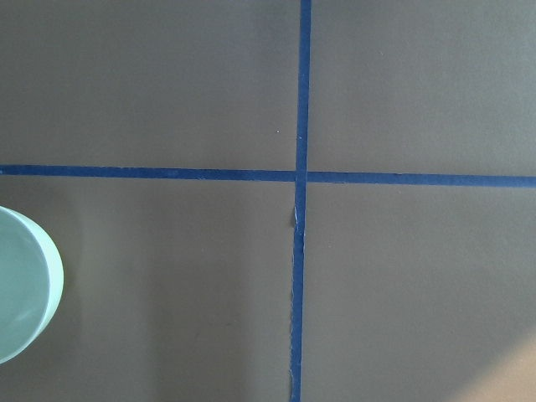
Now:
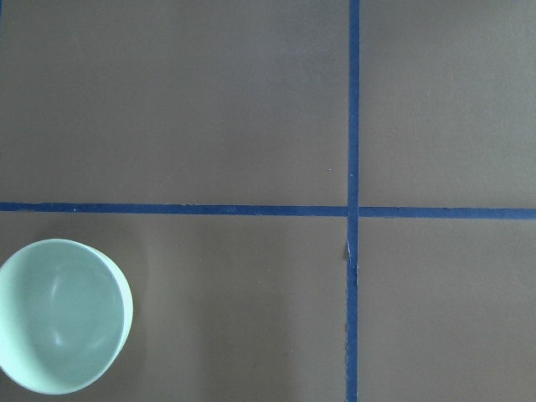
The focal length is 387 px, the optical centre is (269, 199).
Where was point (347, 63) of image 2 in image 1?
[298, 17]
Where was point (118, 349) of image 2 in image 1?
[43, 322]
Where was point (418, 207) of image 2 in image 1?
[368, 172]
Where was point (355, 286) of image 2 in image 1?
[301, 254]
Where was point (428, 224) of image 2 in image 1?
[377, 189]
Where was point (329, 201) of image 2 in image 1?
[276, 165]
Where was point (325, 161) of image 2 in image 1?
[273, 122]
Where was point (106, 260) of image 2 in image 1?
[32, 227]
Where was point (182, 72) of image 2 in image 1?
[119, 21]
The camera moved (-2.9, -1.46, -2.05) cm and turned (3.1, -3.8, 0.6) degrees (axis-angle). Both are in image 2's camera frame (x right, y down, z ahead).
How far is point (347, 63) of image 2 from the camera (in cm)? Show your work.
Same point in image 1: (298, 17)
Lens distortion: small
Corrected for the turn = (298, 17) rotated by (-3.1, 3.8, -0.6) degrees = (321, 40)
Parallax in x = 321 - 347 = -26 px
Pixels from centre = 321 - 269 = 52 px
Depth = (focal length · move right - pixels from centre · move ahead) / parallax = (387 · (-2.9) - 52 · (-2.05)) / (-26) = (-1122.3 - (-106.6)) / (-26) = -1015.7 / (-26) = 39.1 cm
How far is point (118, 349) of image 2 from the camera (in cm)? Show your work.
Same point in image 1: (43, 322)
Lens distortion: small
Corrected for the turn = (43, 322) rotated by (-3.1, 3.8, -0.6) degrees = (74, 343)
Parallax in x = 74 - 118 = -44 px
Pixels from centre = 74 - 269 = -195 px
Depth = (focal length · move right - pixels from centre · move ahead) / parallax = (387 · (-2.9) - (-195) · (-2.05)) / (-44) = (-1122.3 - 399.75) / (-44) = -1522.05 / (-44) = 34.6 cm
